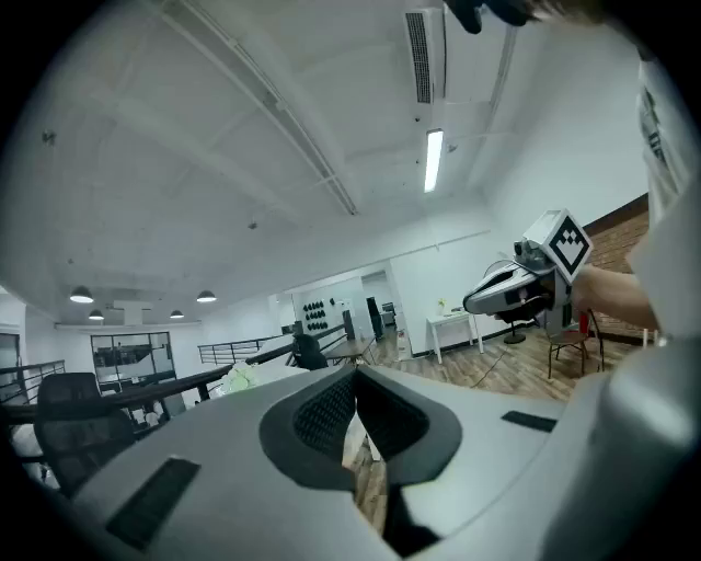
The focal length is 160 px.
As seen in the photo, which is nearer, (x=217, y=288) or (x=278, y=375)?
(x=278, y=375)

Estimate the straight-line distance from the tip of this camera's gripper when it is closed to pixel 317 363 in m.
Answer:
1.309

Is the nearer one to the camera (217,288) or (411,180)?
(411,180)

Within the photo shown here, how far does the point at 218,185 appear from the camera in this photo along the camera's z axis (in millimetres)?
2094

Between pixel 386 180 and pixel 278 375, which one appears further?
pixel 386 180

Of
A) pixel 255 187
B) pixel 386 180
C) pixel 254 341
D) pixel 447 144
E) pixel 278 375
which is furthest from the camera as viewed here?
pixel 254 341

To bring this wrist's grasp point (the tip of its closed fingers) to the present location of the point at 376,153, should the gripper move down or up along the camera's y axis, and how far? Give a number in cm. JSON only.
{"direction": "up", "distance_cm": 215.8}

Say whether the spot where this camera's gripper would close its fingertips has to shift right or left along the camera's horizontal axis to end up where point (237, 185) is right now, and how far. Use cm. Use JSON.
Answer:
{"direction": "left", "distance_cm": 190.3}

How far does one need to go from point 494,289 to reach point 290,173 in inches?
125.66

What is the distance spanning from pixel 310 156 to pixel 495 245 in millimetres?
3978

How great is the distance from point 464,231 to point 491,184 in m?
1.249

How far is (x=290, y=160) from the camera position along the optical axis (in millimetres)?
2182

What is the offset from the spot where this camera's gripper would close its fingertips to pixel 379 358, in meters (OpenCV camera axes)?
(0.613, 1.788, 3.620)

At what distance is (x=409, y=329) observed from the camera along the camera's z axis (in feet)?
11.066

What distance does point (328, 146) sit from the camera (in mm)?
1910

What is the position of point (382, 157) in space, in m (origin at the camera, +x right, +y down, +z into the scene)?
(0.496, -2.118, 2.406)

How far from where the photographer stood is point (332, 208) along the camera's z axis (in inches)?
146.88

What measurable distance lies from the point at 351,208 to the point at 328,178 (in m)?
1.390

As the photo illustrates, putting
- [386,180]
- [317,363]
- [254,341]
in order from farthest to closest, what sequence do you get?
[254,341]
[386,180]
[317,363]

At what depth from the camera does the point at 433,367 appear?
2.536 meters

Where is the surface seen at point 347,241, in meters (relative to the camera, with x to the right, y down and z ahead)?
(-0.136, -0.956, 3.857)

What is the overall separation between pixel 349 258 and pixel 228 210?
281.6 cm

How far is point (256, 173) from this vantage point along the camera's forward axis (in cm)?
224.4

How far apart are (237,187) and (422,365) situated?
14.784ft

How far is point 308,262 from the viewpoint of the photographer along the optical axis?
4.092 meters

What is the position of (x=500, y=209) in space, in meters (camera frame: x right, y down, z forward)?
(3.094, -1.527, 2.667)

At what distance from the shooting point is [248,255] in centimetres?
456.9
